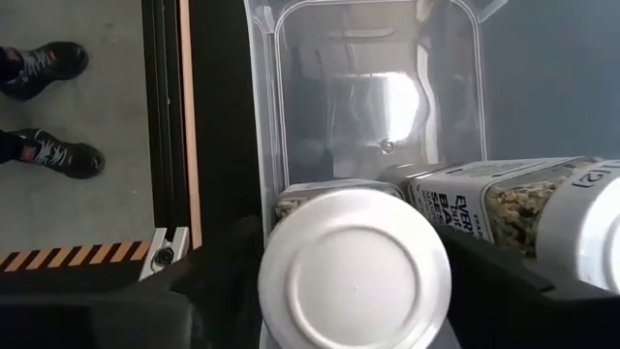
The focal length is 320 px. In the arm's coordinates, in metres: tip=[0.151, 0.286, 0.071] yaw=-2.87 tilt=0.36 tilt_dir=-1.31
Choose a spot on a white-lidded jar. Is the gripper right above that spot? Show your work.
White-lidded jar: at (354, 276)
Spot straight below the gripper: (340, 230)
Gap right in the picture ~ 0.000 m
Gap up in the picture ~ -0.005 m
Picture right, in the arm's axes = (cos(yaw), sin(yaw)) = (cos(-2.87), sin(-2.87)) = (-0.963, -0.268)
Picture up, in the arm's axes = (-sin(yaw), cos(yaw)) = (0.268, -0.963)
Move = gap right * picture right + gap up * picture up = 0.000 * (-0.963, -0.268) + (-0.005) * (0.268, -0.963) = (-0.001, 0.005) m
Goal = tip + move = (0.151, 0.286) + (-0.001, 0.005) = (0.150, 0.291) m
Length of the move = sqrt((-0.001)**2 + 0.005**2) = 0.005 m
Lined up (within 0.02 m)? 0.005 < 0.02, so yes
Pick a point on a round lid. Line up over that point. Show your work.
Round lid: at (290, 241)
Spot straight below the gripper: (340, 230)
Gap right in the picture ~ -0.015 m
Gap up in the picture ~ 0.003 m
Picture right, in the arm's axes = (cos(yaw), sin(yaw)) = (cos(-2.87), sin(-2.87)) = (-0.963, -0.268)
Picture up, in the arm's axes = (-sin(yaw), cos(yaw)) = (0.268, -0.963)
Move = gap right * picture right + gap up * picture up = -0.015 * (-0.963, -0.268) + 0.003 * (0.268, -0.963) = (0.015, 0.001) m
Goal = tip + move = (0.151, 0.286) + (0.015, 0.001) = (0.166, 0.287) m
Length of the move = sqrt(0.015**2 + 0.001**2) = 0.015 m
Lined up before moving (within 0.02 m)? 0.015 < 0.02, so yes
